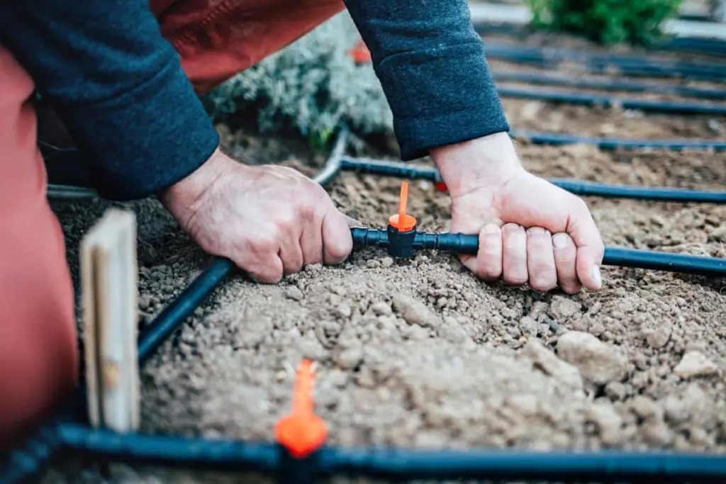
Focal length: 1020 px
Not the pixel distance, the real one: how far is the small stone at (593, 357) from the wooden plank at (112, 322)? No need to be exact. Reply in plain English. Around 33 cm, point to point.
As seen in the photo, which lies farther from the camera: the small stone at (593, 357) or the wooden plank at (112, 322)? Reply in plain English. The small stone is farther.
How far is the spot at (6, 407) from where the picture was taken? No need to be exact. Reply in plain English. Close to 62 cm.
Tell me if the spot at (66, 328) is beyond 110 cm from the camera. No.
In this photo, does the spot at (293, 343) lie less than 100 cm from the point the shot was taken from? Yes.
